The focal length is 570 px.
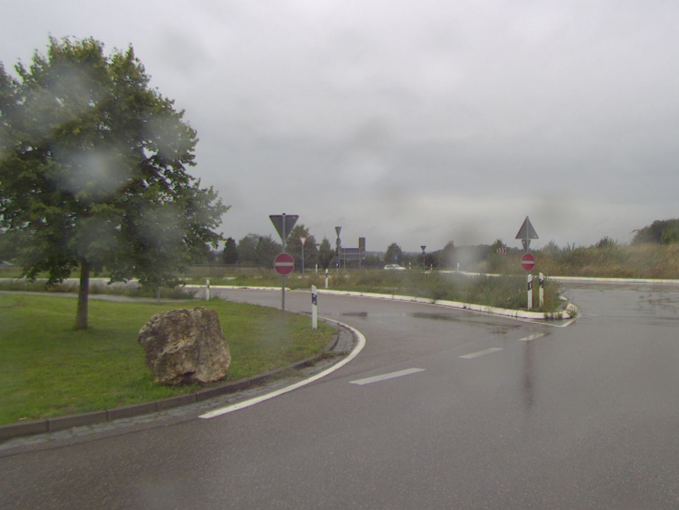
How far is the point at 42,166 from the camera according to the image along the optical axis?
10646 millimetres

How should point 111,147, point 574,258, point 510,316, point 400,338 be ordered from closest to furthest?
point 111,147 < point 400,338 < point 510,316 < point 574,258

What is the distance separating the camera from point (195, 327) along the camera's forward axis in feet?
23.2

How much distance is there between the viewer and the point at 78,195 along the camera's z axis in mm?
10326

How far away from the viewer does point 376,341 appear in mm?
11227

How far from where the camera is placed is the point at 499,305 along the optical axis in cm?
1886

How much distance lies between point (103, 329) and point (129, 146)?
3565mm

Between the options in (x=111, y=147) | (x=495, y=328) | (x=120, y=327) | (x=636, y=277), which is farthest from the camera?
(x=636, y=277)

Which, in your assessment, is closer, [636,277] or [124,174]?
[124,174]

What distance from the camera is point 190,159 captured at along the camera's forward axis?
1267 centimetres

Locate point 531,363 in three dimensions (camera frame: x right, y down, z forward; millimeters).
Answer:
(6705, 3614, 19596)

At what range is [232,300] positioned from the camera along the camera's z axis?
82.8 feet

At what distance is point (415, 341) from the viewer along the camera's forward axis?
1127 cm

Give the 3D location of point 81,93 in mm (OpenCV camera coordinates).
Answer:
(-4527, -2738, 10431)

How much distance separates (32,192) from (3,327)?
2612mm

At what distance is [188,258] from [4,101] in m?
4.35

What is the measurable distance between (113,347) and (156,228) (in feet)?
7.66

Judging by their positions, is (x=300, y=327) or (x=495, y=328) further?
(x=495, y=328)

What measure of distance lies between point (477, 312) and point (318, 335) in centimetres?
1033

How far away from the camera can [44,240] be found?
10.3 m

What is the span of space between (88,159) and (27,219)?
1.54 metres

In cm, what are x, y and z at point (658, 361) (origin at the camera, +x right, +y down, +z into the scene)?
(489, 157, 849)

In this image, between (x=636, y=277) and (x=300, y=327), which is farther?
(x=636, y=277)
